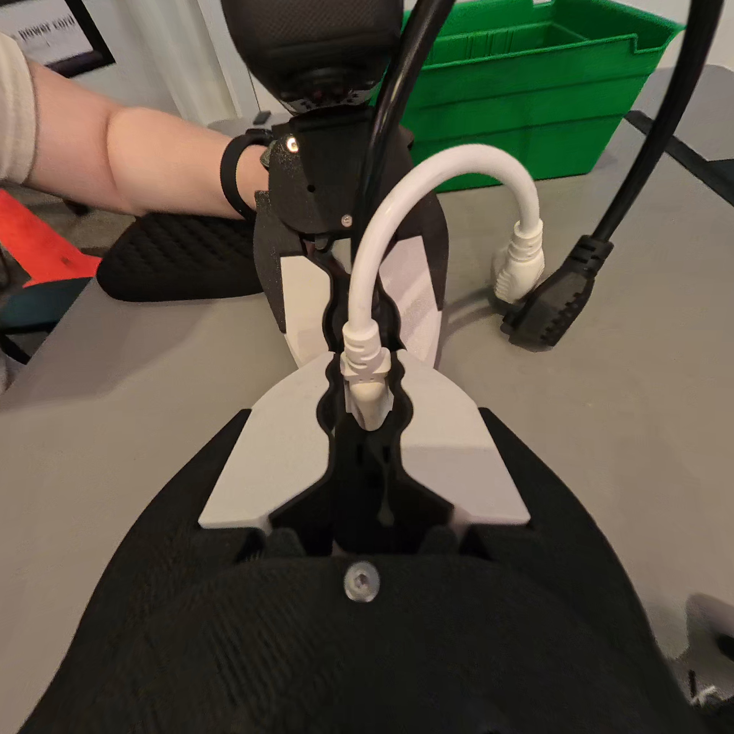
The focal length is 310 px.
what is the distance from camera to the framed sign at <59, 31> minus the distance to the flat grey table at <595, 417>
No need to be exact.
36 cm

Checking: how far is the bare forearm at <139, 159> from the white plug at <365, 377>? No need to be exact.
31 cm

The black wristband at <230, 174> closer than 10 cm to the lens? Reply YES or NO.
NO

Estimate how far from the lens the spot at <695, 267> is. No need to be exact.
23 cm

Need depth of the spot at <577, 475> from the camera. No need to be exact.
16 cm

Let me know the depth of the green plastic bin at <536, 99>. No need to be exact.
25 cm

Is it the case that the black connector at <556, 289> is closer to the camera than the bare forearm at <139, 159>? Reply YES or NO.
YES

